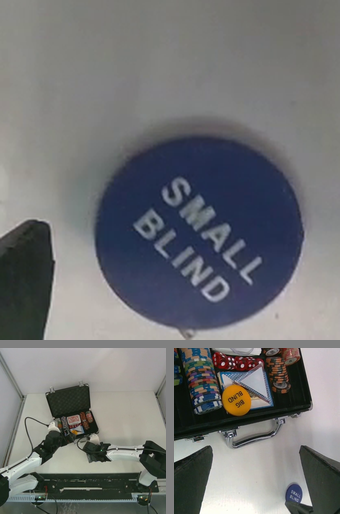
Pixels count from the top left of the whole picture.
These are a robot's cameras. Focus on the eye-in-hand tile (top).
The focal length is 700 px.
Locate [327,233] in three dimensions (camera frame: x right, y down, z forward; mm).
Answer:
(37, 15, 164)

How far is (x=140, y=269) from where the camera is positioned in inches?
6.37

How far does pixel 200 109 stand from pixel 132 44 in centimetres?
2.0

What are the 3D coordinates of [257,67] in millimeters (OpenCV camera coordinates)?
(19, -22, 151)

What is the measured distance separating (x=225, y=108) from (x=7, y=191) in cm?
5.3

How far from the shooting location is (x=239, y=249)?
6.32 inches

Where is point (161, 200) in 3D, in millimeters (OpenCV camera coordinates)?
(-2, 7, 157)

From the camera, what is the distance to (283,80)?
0.497 feet

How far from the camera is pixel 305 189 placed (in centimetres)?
16.0

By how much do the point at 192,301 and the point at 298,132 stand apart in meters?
0.046

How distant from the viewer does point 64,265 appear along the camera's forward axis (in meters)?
0.168

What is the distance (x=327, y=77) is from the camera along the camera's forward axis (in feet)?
0.495

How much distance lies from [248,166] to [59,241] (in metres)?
0.047

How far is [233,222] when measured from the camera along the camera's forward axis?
15.8cm

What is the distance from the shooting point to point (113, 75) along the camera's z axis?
152 millimetres

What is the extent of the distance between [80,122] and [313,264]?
6.4 cm

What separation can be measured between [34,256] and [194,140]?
44mm

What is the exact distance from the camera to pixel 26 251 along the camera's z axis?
12.7 cm
